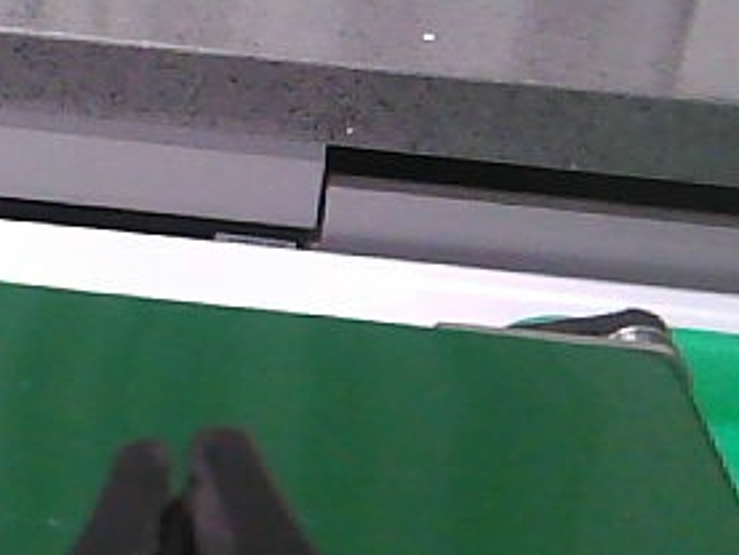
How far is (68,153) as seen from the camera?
0.594 m

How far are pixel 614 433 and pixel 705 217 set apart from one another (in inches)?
10.34

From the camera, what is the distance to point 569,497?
363 mm

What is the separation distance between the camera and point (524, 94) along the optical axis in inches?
22.66

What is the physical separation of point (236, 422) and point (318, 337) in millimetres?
54

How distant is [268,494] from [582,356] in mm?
334

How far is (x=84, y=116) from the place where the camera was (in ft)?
1.870

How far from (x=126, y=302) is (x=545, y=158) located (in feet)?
0.790

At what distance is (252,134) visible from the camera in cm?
58.6

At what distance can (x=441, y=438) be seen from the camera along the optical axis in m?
0.377

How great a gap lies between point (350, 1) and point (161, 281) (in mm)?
179

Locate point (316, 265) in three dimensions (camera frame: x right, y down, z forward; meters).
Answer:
(-0.024, -0.005, 0.604)

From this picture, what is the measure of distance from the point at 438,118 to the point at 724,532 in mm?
263

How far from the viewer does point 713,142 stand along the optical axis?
1.933 ft

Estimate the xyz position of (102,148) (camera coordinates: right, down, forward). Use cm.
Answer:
(-12.2, -5.9, 59.3)

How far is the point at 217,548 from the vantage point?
0.302ft

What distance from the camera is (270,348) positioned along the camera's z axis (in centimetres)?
40.4

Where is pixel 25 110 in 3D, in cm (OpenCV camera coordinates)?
(-15.2, -7.4, 56.8)

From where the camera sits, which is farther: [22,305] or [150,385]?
[22,305]
